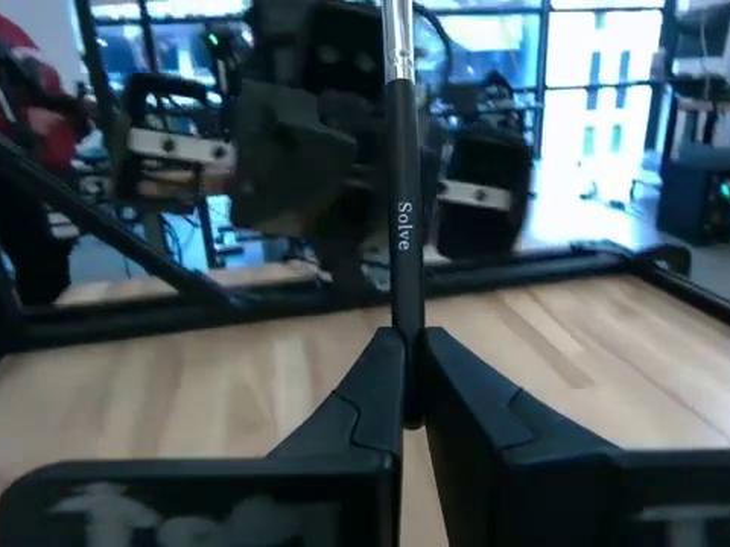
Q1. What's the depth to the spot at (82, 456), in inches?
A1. Approximately 14.6 in

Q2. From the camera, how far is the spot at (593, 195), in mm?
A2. Approximately 4078 mm

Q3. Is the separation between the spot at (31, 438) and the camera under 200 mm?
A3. No

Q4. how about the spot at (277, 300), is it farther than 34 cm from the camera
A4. Yes

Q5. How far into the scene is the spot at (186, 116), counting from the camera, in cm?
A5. Approximately 20.5 cm

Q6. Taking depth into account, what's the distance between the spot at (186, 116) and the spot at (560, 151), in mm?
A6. Approximately 4768 mm

